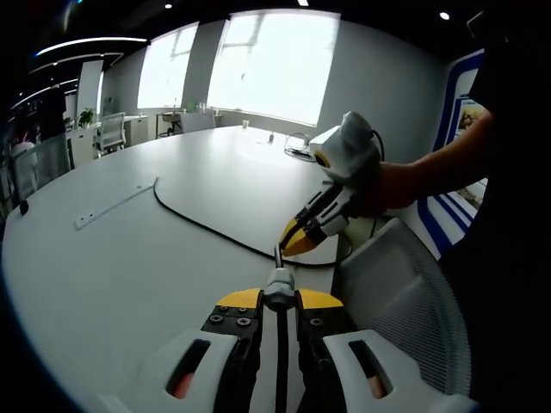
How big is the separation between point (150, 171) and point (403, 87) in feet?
8.85

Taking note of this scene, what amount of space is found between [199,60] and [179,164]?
126.08 inches

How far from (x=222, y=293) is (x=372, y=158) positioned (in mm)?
293

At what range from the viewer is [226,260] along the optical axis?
32.7 centimetres

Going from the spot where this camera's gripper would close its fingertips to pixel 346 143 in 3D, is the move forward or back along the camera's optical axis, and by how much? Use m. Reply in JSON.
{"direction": "forward", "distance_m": 0.068}

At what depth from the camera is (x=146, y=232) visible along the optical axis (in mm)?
325

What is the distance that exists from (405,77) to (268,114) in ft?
6.86

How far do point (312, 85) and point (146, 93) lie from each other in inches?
156.16

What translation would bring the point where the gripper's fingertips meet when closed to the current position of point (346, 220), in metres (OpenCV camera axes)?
(0.079, -0.043, 0.096)

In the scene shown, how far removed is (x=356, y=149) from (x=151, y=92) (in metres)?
4.92

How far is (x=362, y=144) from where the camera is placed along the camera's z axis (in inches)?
7.10

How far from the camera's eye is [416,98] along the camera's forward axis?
1.51 meters

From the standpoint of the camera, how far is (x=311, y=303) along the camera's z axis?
0.291 ft

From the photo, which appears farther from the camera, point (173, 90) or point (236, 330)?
point (173, 90)

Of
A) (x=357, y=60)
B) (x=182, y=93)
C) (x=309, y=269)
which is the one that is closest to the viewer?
(x=309, y=269)

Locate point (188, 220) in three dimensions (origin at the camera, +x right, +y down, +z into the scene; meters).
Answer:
(-0.214, 0.030, 0.398)

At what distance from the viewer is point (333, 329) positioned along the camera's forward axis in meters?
0.07

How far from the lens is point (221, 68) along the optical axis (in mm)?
2321

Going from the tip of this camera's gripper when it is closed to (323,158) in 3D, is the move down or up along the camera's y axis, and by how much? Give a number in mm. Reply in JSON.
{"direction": "up", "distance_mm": 118}

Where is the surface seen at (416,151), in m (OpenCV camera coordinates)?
(1.809, -0.754, 1.805)

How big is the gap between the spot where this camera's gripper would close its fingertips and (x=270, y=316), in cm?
17.0

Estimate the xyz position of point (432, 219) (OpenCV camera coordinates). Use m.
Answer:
(1.574, 0.118, 1.367)

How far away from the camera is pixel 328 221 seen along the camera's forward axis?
215 mm

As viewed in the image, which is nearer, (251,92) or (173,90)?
(251,92)

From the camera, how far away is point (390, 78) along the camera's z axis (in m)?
1.55

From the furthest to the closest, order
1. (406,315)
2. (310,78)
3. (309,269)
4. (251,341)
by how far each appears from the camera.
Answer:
1. (310,78)
2. (309,269)
3. (406,315)
4. (251,341)
